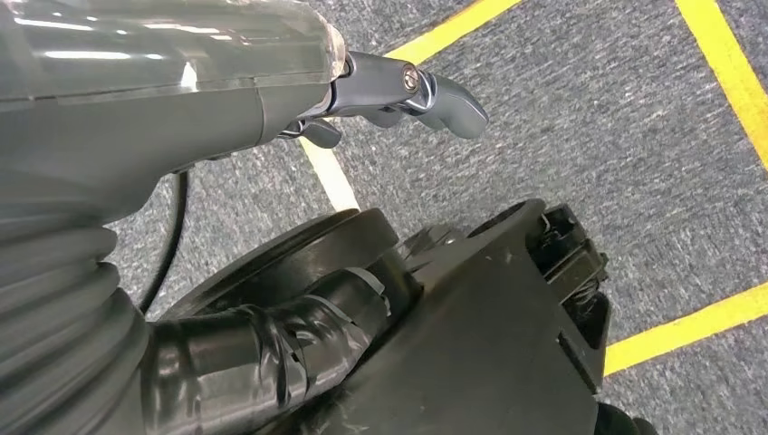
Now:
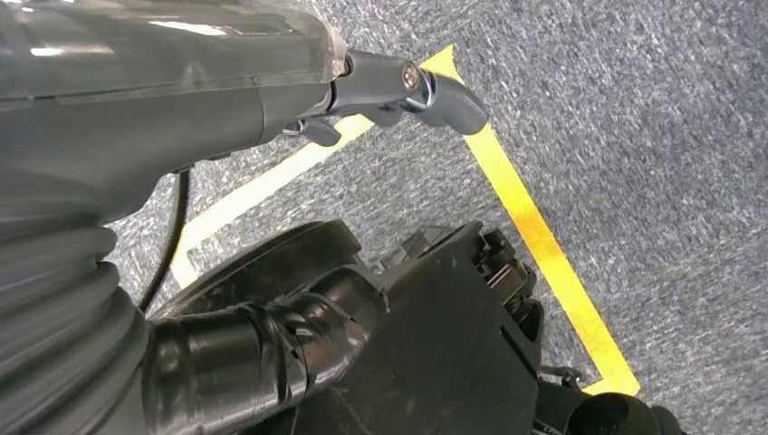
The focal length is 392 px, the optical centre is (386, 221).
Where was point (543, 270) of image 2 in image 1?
hidden
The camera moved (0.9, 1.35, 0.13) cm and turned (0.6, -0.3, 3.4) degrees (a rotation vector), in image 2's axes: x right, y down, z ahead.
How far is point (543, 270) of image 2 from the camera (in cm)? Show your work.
Same point in image 1: hidden, so can't triangulate
Estimated depth: about 44.2 cm
